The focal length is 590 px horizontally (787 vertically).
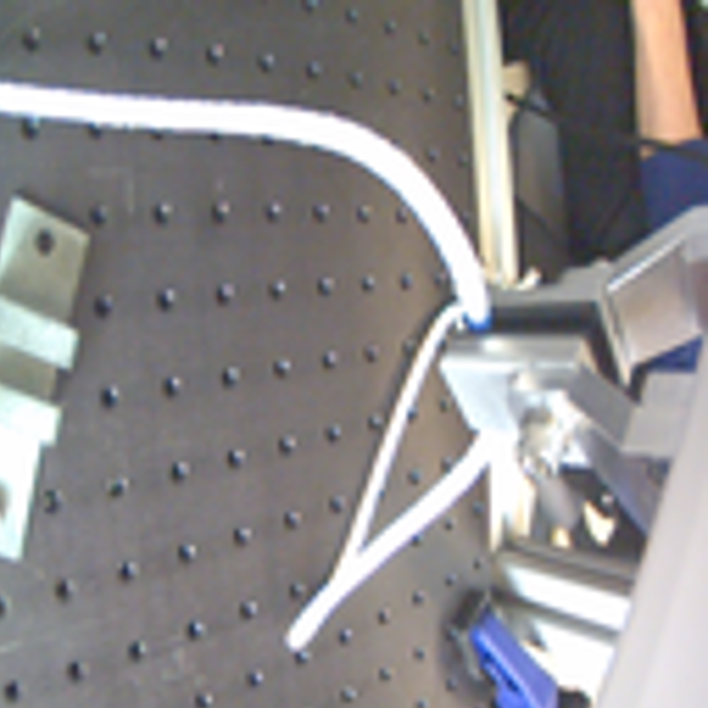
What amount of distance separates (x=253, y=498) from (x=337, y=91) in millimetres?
145

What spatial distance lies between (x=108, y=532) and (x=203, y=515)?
0.129ft

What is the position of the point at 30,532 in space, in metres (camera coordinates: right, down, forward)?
(-0.113, 0.047, 0.181)

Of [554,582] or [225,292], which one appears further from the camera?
[554,582]

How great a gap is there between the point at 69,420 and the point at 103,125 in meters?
0.08

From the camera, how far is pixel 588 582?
1.014ft

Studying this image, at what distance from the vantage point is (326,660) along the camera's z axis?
0.26 metres

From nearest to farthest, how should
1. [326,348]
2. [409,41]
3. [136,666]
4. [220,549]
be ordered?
[136,666] < [220,549] < [326,348] < [409,41]

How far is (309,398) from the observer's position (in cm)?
25.7

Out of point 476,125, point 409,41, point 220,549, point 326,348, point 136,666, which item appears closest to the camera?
point 136,666

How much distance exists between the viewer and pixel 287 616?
24.9cm

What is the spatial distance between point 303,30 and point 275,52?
1.9 centimetres

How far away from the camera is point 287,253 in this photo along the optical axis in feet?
0.82

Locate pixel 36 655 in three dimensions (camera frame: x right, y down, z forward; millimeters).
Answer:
(-114, 82, 181)

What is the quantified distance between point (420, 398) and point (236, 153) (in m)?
0.13

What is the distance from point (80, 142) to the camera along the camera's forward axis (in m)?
0.19

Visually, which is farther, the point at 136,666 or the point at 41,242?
the point at 136,666

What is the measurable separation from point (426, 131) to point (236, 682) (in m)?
0.23

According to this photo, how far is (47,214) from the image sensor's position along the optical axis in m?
0.18

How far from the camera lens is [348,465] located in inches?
10.66

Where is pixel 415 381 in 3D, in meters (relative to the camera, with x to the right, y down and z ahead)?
(0.031, 0.011, 0.296)

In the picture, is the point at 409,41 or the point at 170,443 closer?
the point at 170,443

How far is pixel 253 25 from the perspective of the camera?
23.6cm
